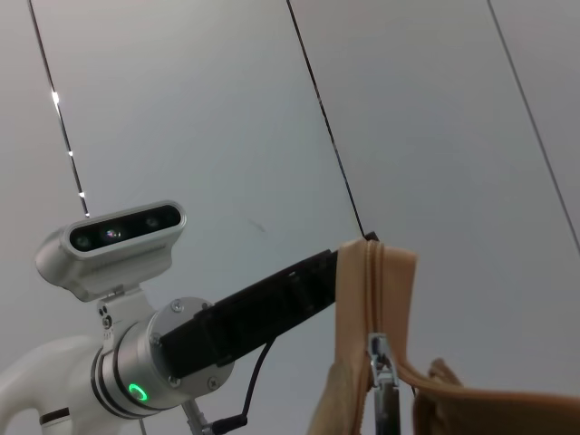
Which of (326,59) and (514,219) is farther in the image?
(326,59)

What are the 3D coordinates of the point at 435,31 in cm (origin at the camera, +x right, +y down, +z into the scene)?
(18.5, -24.9, 73.3)

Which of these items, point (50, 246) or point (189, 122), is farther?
point (189, 122)

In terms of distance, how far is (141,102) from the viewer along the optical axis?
0.827 metres

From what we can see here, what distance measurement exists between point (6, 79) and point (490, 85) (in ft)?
2.136

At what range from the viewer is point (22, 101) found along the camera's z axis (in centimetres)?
77.3

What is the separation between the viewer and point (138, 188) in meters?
0.802

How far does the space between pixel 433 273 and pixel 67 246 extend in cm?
57.7

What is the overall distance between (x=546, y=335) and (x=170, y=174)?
550 mm

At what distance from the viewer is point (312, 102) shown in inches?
36.11

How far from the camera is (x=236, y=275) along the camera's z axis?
32.52 inches

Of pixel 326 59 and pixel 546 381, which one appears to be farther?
pixel 326 59

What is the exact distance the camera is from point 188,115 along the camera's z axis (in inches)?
33.32

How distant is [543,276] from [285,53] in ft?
1.747

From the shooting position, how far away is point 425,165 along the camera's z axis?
0.765m

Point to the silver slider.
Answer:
(380,348)

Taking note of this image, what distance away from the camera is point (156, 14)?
858mm

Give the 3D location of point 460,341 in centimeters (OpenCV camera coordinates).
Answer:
(22.8, 17.0, 76.4)
